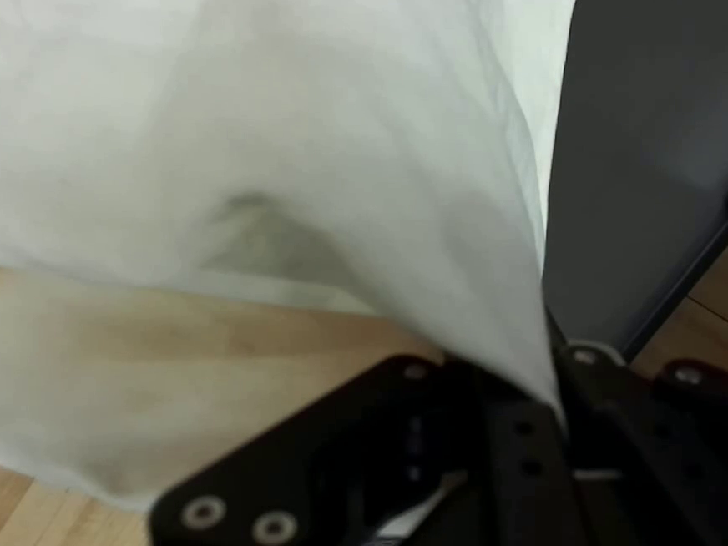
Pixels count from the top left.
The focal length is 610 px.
1. Am I right that the surface at column 85, row 168 is closer to the camera than the surface at column 18, row 514, or not? (Y/N)
Y
2. The surface at column 85, row 168 to the surface at column 606, row 511, how far? [mm]
approx. 194 millimetres
3. Say the depth of the surface at column 256, row 467. [mm]
approx. 93 millimetres
4. Distance of the surface at column 128, row 85 from camera < 400 millimetres? (Y/N)
Y
